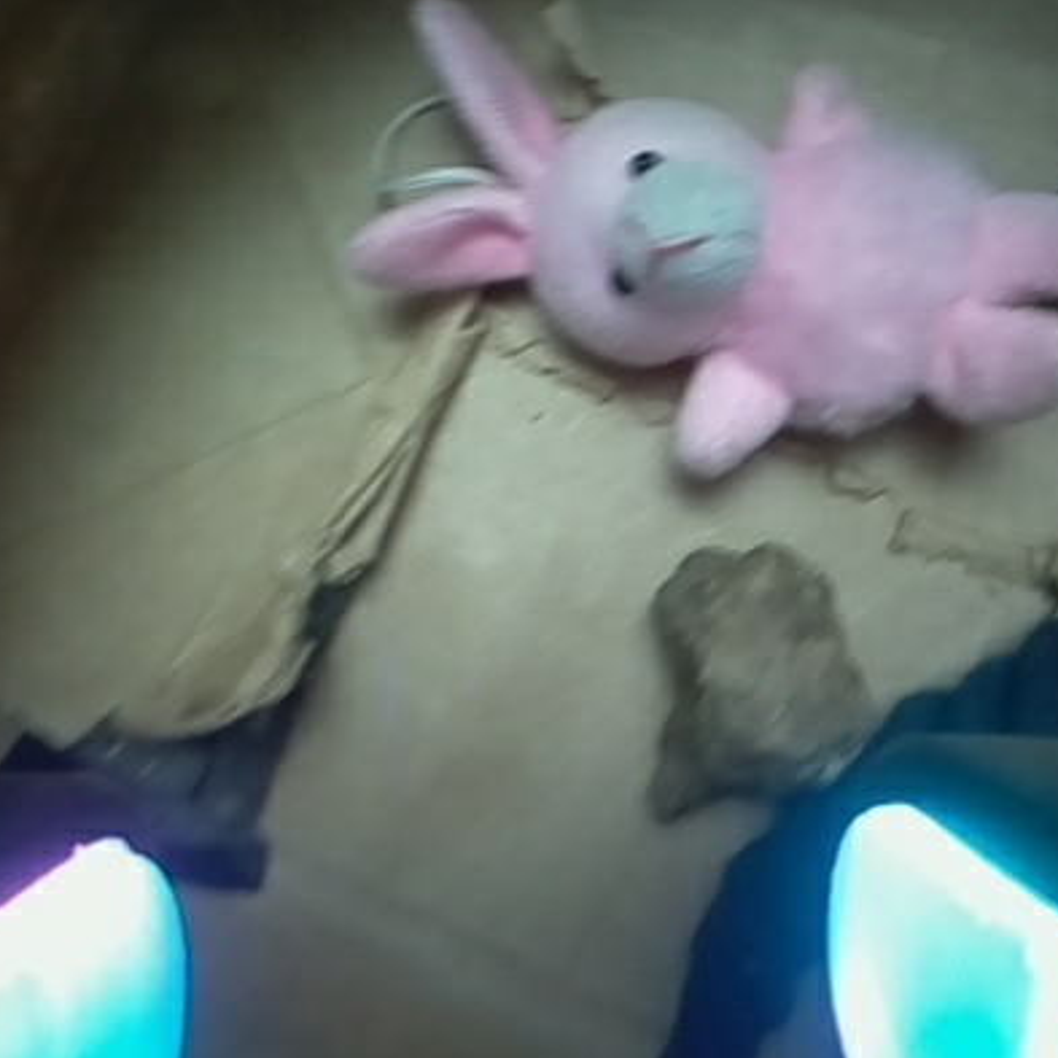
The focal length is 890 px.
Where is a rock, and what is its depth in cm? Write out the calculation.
Position in the image: (773, 714)
Edge pixels: (716, 549), (772, 793)
Size in the image = √((772 - 716)² + (793 - 549)²) = 250 px
Physical size ≈ 3.5 cm
Distance from the camera = focal length × physical size / size in the image = 890 × 3.5 / 250 = 12.5 cm
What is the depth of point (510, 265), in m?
0.141
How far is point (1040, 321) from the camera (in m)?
0.111
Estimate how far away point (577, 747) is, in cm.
14.2
